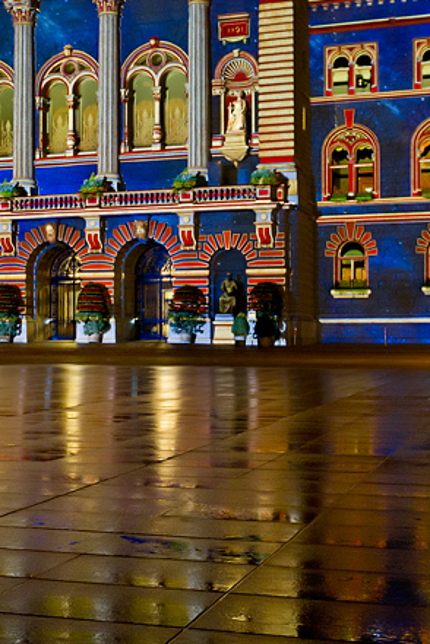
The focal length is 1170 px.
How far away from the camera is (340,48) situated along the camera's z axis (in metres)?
45.9

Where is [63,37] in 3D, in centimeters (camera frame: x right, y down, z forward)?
(-615, -1159, 4686)

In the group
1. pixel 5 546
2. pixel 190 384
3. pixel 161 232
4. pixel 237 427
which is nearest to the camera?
pixel 5 546

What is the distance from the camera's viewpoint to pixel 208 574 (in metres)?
5.94

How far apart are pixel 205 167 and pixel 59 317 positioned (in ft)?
30.7

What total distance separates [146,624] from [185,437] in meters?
7.16

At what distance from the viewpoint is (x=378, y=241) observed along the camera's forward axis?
150 feet

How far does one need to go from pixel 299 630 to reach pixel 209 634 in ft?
1.24

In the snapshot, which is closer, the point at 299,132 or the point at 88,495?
the point at 88,495

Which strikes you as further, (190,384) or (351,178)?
(351,178)

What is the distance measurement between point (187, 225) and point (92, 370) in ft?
57.6

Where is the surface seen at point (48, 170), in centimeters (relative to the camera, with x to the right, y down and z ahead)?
(-672, -615, 4701)

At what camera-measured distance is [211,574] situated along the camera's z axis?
5948 millimetres

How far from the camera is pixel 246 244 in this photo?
142ft

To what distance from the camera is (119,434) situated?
40.4 ft

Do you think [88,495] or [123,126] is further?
[123,126]

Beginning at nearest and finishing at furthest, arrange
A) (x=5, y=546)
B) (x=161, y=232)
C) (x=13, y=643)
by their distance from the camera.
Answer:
(x=13, y=643) → (x=5, y=546) → (x=161, y=232)

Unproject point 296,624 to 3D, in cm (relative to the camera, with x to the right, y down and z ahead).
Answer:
(34, 126, 506)

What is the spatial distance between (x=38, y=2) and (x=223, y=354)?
18794 millimetres

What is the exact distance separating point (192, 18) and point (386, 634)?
41416 mm

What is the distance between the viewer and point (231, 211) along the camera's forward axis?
142ft

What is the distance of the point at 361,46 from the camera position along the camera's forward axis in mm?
45634

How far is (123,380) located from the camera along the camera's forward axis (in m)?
22.5
